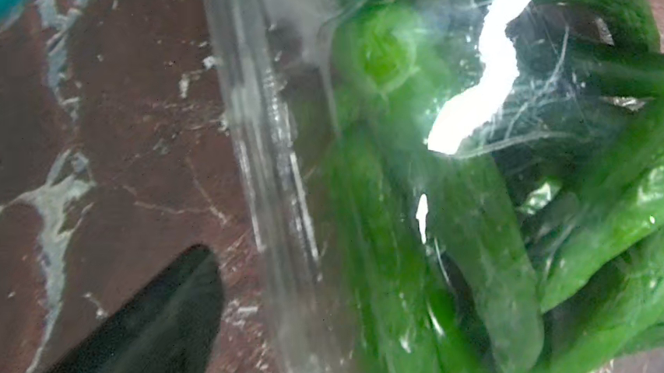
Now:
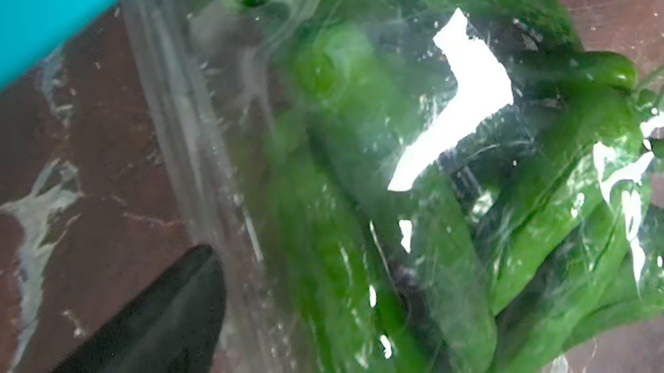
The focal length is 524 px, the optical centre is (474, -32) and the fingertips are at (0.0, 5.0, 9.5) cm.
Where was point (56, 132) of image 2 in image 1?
[65, 124]
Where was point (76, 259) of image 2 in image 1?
[94, 245]
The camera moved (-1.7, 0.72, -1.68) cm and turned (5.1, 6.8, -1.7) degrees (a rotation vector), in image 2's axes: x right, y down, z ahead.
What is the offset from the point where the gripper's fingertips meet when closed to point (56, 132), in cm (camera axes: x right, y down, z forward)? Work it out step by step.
In image 1: (65, 124)
Lens distortion: small
Without the rotation = (65, 124) rotated by (-5.1, -6.8, 1.7) degrees = (-68, 182)
Parallax in x = -68 - 56 = -124 px
Pixels from centre = -68 - 474 = -542 px
Depth = (focal length * move right - pixels from centre * move ahead) / parallax = (524 * (-1.7) - (-542) * (-1.68)) / (-124) = (-890.8 - 910.56) / (-124) = -1801.36 / (-124) = 14.5 cm
Right of the camera: about -11.6 cm
Down from the camera: about 4.3 cm
From the fingertips = (right, down, depth) - fingertips = (-11.6, 4.3, 14.5) - (0.0, 5.0, 9.5) = (-11.6, -0.7, 5.0) cm
If I closed now, would that point be between the fingertips? no
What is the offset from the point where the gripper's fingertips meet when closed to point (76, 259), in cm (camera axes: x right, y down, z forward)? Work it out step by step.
In image 1: (94, 245)
Lens distortion: small
Without the rotation = (94, 245) rotated by (-5.1, -6.8, 1.7) degrees = (-47, 328)
Parallax in x = -47 - 76 = -123 px
Pixels from centre = -47 - 474 = -521 px
Depth = (focal length * move right - pixels from centre * move ahead) / parallax = (524 * (-1.7) - (-521) * (-1.68)) / (-123) = (-890.8 - 875.28) / (-123) = -1766.08 / (-123) = 14.4 cm
Right of the camera: about -11.0 cm
Down from the camera: about 7.5 cm
From the fingertips = (right, down, depth) - fingertips = (-11.0, 7.5, 14.4) - (0.0, 5.0, 9.5) = (-11.0, 2.5, 4.9) cm
If I closed now, would that point be between the fingertips? no
